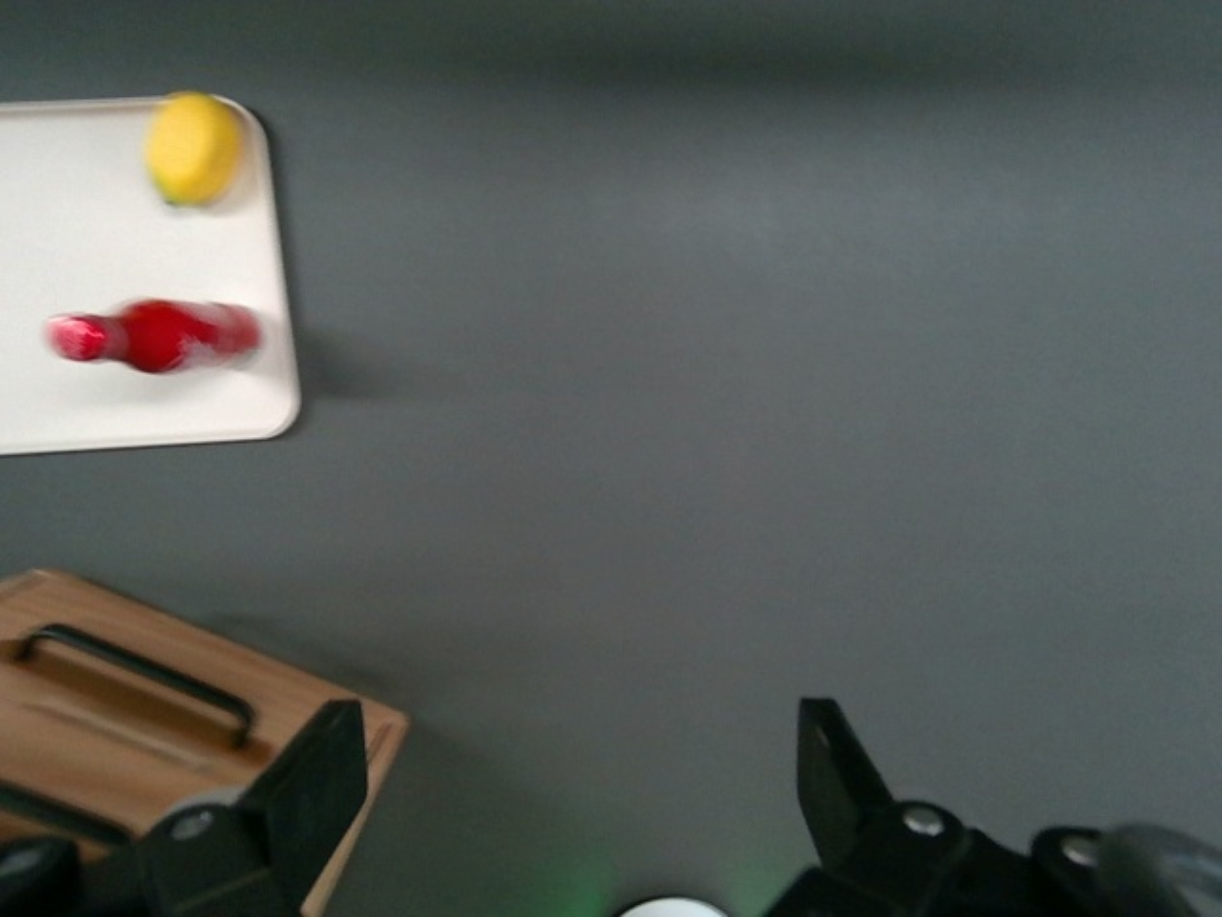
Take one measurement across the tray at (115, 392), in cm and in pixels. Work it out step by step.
Actual span ~ 26.7 cm
Opposite edges: (137, 97), (151, 445)
Span in the image = sqrt((151 - 137)**2 + (445 - 97)**2) = 348 px
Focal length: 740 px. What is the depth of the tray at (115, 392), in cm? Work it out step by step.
Depth = focal length * actual span / span in the image = 740 * 26.7 / 348 = 56.8 cm
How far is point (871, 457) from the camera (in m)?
0.64
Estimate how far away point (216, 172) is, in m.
0.54
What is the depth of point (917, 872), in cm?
8.5
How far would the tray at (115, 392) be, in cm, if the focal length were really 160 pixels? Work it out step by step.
Depth = focal length * actual span / span in the image = 160 * 26.7 / 348 = 12.3 cm
